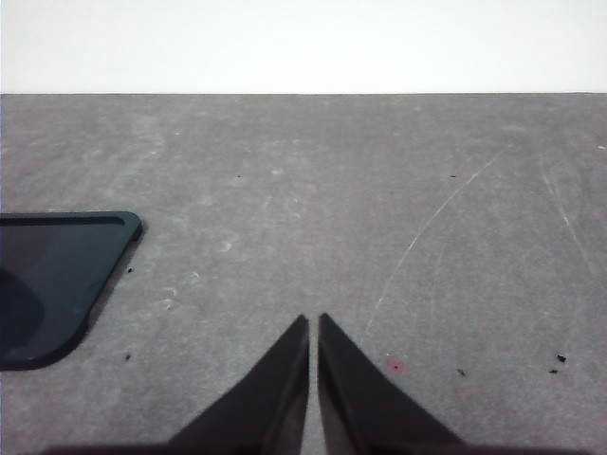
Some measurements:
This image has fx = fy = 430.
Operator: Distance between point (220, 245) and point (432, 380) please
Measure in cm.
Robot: 19 centimeters
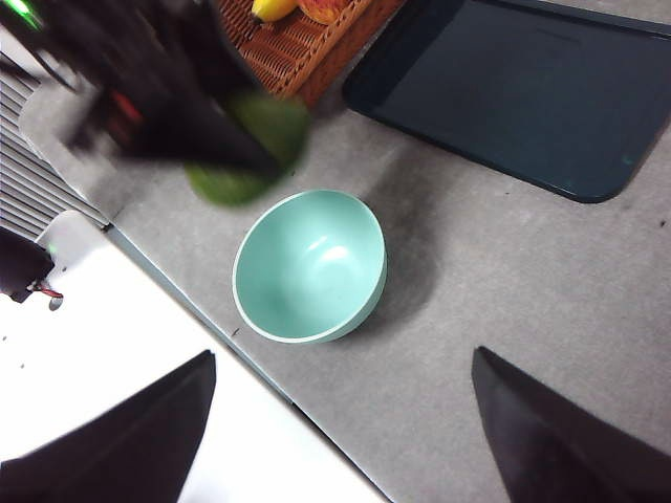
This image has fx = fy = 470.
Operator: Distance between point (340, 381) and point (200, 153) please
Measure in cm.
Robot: 20 centimeters
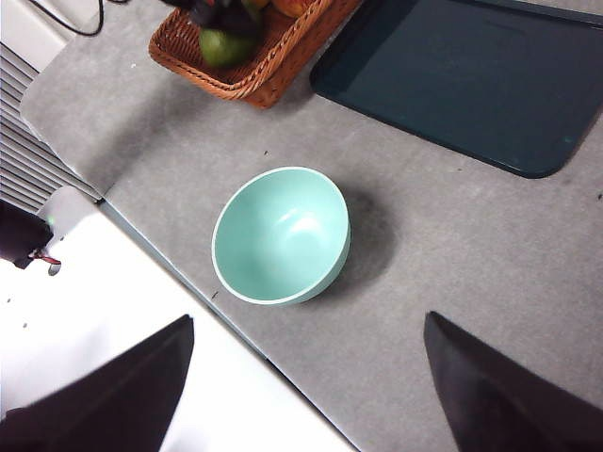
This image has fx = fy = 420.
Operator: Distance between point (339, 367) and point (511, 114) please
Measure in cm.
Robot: 26 centimeters
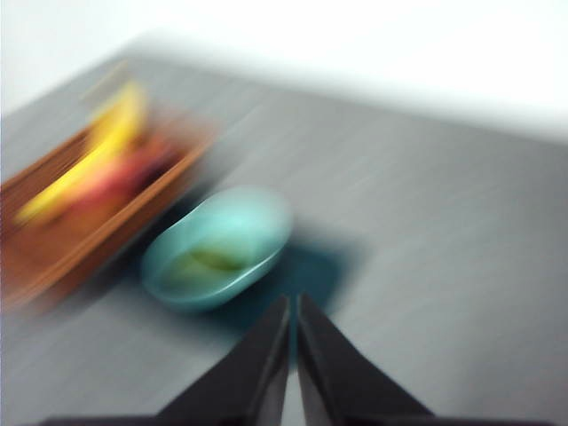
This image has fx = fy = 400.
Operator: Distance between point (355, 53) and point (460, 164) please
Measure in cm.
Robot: 29 centimeters
